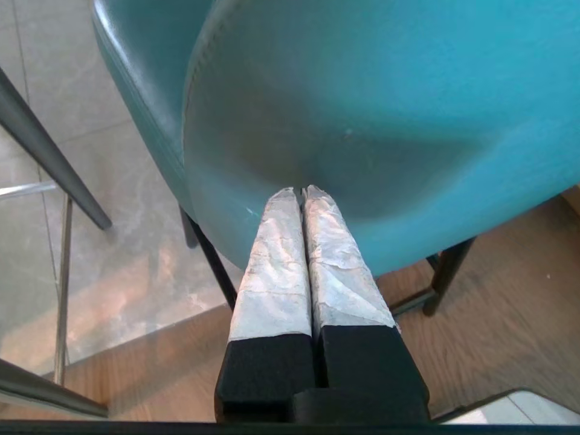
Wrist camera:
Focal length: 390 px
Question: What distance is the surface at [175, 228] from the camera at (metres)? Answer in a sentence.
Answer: Along the camera's viewing axis, the surface at [175, 228] is 0.934 metres out.

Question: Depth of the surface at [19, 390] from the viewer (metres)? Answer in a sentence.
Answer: The distance between the lens and the surface at [19, 390] is 0.454 metres.

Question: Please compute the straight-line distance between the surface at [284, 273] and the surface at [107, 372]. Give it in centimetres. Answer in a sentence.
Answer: Between the surface at [284, 273] and the surface at [107, 372], the distance is 80.8 centimetres.

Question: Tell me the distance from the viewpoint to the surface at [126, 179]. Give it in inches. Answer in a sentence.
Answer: The distance between the lens and the surface at [126, 179] is 39.4 inches.

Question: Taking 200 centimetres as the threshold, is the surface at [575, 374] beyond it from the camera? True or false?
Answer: False.

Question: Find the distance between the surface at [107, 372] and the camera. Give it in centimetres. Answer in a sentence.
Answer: From the viewpoint of this photo, the surface at [107, 372] is 75.5 centimetres away.

